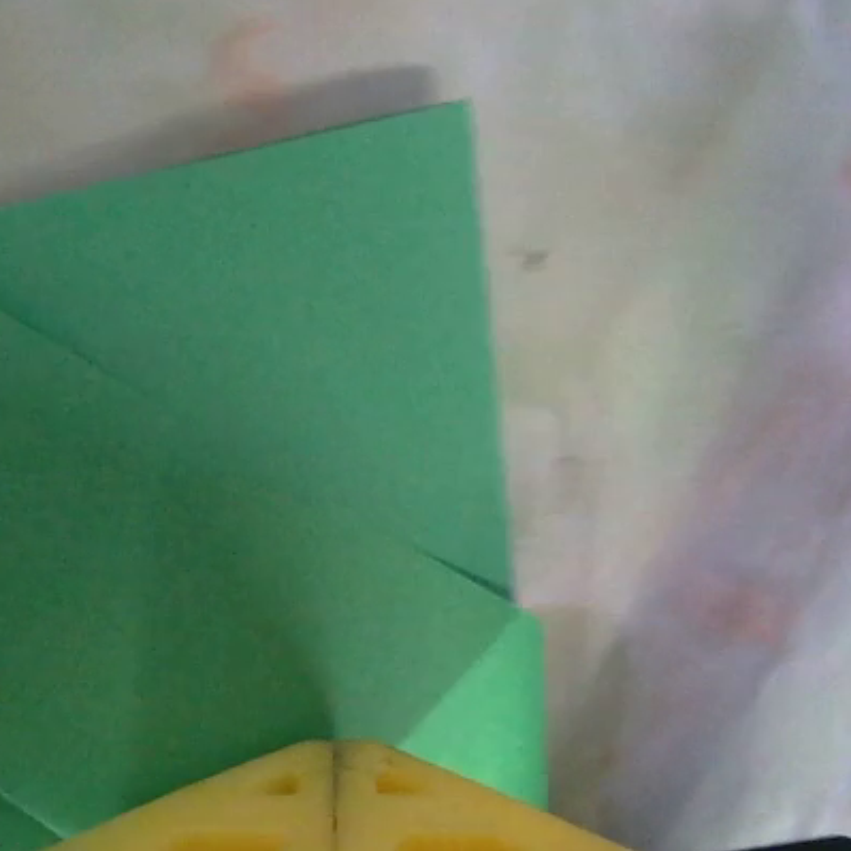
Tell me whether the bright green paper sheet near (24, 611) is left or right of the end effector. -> left
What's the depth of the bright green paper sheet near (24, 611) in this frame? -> 0.064 metres
